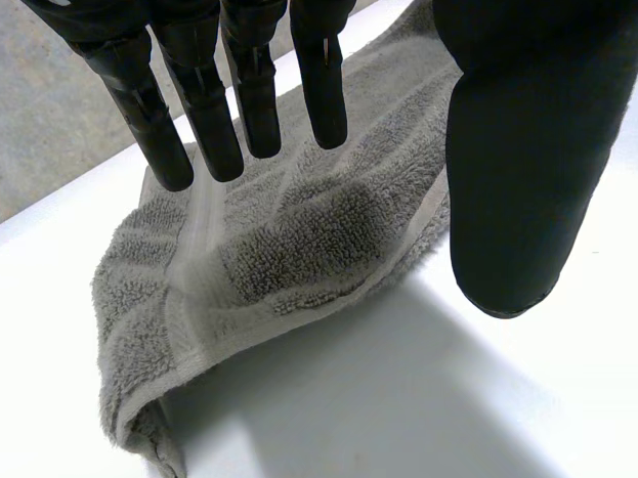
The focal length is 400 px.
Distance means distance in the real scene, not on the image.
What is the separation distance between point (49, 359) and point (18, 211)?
501mm

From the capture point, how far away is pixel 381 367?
166 mm

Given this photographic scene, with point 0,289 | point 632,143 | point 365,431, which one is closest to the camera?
point 365,431

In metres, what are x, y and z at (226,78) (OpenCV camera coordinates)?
(-0.159, -0.279, 0.697)

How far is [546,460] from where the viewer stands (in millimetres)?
124

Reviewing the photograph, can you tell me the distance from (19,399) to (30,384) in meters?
0.01

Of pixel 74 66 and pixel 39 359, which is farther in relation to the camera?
pixel 74 66

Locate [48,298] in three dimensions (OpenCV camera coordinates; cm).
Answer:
(-22.6, 5.0, 33.4)

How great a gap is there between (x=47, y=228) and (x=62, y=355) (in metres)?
0.31

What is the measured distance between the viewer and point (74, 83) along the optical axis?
60.7 centimetres

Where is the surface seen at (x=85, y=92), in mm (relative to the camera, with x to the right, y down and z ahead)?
(-359, -226, 618)

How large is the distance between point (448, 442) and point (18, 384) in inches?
10.47

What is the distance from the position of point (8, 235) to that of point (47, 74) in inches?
9.56

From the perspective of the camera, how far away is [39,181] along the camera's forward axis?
639 mm

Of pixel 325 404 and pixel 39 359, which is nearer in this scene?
pixel 325 404

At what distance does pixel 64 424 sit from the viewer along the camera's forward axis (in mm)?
213

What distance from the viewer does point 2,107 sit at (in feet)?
1.91

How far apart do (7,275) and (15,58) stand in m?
0.34

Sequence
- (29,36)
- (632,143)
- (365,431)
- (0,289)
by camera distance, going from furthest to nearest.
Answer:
(29,36) > (0,289) > (632,143) > (365,431)

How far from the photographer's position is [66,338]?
274mm

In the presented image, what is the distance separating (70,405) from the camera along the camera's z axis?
0.727 ft

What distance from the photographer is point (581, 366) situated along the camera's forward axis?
140 millimetres

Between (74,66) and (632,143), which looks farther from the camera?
(74,66)
